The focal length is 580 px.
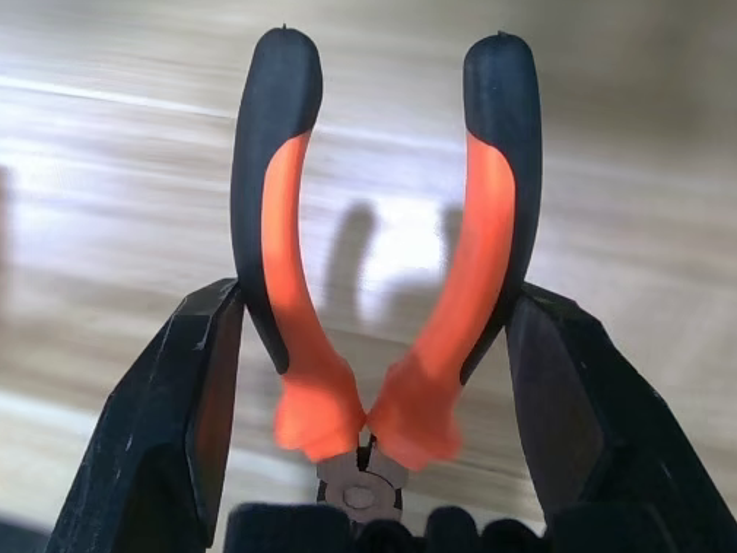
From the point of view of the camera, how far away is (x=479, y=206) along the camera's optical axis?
11.0cm

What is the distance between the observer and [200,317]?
0.332ft

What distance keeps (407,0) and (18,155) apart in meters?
0.188

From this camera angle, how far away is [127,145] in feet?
0.817

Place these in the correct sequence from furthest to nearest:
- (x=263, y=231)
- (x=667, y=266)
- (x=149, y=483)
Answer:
(x=667, y=266)
(x=263, y=231)
(x=149, y=483)

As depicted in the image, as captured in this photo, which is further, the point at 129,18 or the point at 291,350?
the point at 129,18

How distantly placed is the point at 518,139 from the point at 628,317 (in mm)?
150

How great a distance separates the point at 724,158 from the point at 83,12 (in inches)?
10.94

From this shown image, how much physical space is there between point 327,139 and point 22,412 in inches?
7.09

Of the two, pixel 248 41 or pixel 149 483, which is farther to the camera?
pixel 248 41

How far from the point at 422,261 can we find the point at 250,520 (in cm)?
17.8

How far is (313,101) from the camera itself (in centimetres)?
10.1

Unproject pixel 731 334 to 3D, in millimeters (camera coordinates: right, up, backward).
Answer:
(136, -22, -227)

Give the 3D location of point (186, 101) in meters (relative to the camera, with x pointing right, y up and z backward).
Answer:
(-0.080, 0.077, -0.247)

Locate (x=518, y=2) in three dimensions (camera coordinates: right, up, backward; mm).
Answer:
(60, 111, -236)

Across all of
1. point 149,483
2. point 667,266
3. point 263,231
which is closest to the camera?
point 149,483

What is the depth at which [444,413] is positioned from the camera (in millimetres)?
123

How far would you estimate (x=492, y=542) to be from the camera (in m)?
0.065

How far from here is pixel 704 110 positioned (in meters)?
0.229

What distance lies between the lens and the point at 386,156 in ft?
0.781

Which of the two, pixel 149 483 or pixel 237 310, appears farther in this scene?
pixel 237 310

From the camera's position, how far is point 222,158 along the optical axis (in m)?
0.244

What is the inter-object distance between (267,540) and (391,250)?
18.1cm
